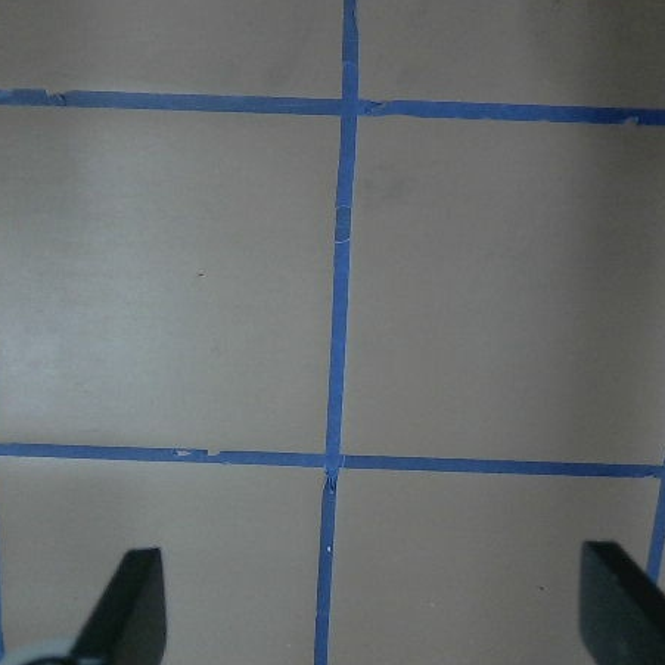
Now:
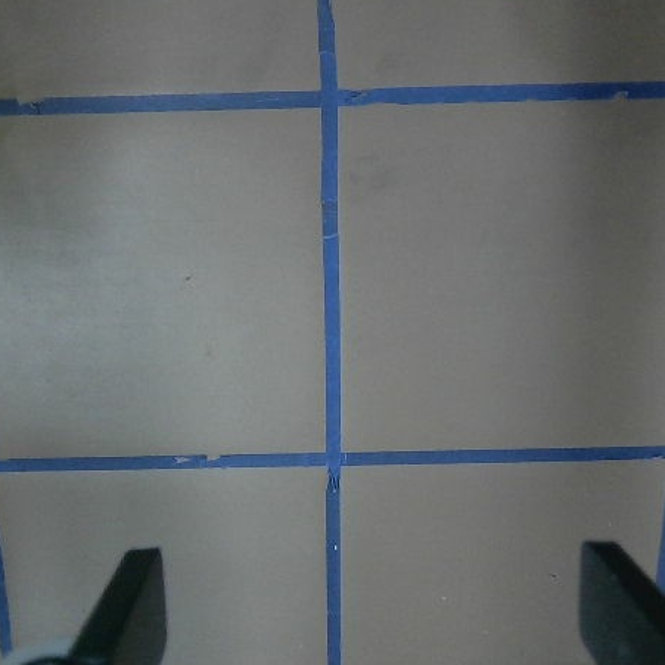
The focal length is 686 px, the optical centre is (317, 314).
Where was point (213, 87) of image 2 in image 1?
[237, 90]
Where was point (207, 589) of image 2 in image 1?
[199, 583]
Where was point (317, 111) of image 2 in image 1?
[337, 119]
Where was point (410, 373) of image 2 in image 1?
[412, 380]
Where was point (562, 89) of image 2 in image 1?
[575, 111]
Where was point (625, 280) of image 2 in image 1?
[627, 301]
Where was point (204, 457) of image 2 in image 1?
[205, 452]
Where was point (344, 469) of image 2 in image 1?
[342, 471]
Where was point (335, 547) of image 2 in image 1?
[328, 549]
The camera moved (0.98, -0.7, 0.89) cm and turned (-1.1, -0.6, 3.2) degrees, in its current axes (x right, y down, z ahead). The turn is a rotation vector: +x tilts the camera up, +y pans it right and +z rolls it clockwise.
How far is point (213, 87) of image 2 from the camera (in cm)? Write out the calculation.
In image 1: (237, 90)
Lens distortion: small
Without the rotation = (237, 90) rotated by (1.1, 0.6, -3.2) degrees = (231, 80)
Parallax in x = 231 − 213 = 18 px
Pixels from centre = 231 − 317 = -86 px
Depth = (focal length × move right − pixels from centre × move ahead) / parallax = (686 × 0.98 − (-86) × 0.89) / 18 = (672.28 − (-76.54)) / 18 = 748.82 / 18 = 41.6 cm
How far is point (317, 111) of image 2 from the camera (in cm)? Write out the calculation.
In image 1: (337, 119)
Lens distortion: small
Without the rotation = (337, 119) rotated by (1.1, 0.6, -3.2) degrees = (333, 104)
Parallax in x = 333 − 317 = 16 px
Pixels from centre = 333 − 317 = 16 px
Depth = (focal length × move right − pixels from centre × move ahead) / parallax = (686 × 0.98 − 16 × 0.89) / 16 = (672.28 − 14.24) / 16 = 658.04 / 16 = 41.1 cm
